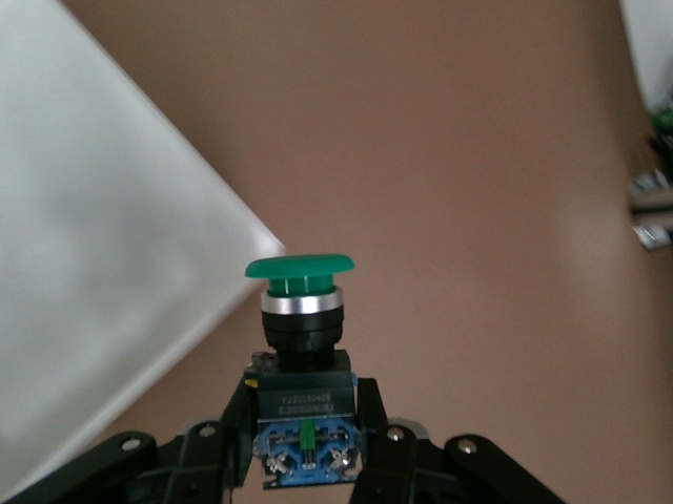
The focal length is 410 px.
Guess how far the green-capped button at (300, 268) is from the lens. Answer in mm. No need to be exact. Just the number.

135

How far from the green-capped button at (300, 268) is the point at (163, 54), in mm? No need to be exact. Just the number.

320

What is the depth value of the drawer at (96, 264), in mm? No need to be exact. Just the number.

282

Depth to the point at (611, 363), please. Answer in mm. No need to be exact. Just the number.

441

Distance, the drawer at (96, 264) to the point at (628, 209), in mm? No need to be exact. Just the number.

515

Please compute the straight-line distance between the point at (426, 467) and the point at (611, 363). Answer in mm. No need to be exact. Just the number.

435

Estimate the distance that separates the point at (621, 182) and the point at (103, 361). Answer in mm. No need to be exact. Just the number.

522

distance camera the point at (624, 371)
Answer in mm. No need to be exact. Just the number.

443

